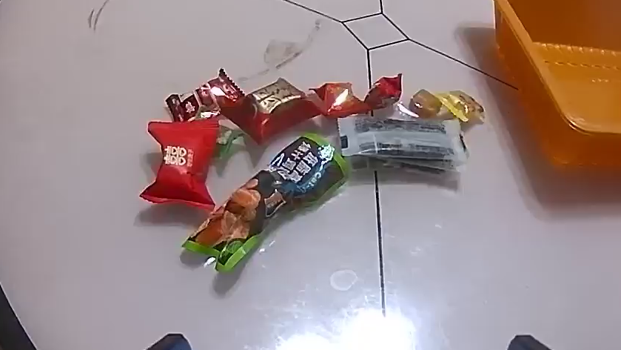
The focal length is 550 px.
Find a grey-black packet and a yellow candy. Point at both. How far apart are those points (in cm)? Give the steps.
Grey-black packet: at (405, 144), depth ≈ 37.1 cm
Yellow candy: at (450, 104), depth ≈ 40.6 cm
Gap in the image plane ≈ 5.1 cm
Depth gap = 40.6 - 37.1 = 3.5 cm
Straight-line distance = sqrt(gap in the image plane^2 + depth gap^2) = sqrt(5.1^2 + 3.5^2) = 6.2 cm
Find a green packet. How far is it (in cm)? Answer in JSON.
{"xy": [272, 201], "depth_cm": 33.0}
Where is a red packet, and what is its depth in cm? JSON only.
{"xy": [181, 173], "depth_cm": 32.9}
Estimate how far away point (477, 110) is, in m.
0.41
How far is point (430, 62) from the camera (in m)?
0.47
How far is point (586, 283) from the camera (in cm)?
35.2
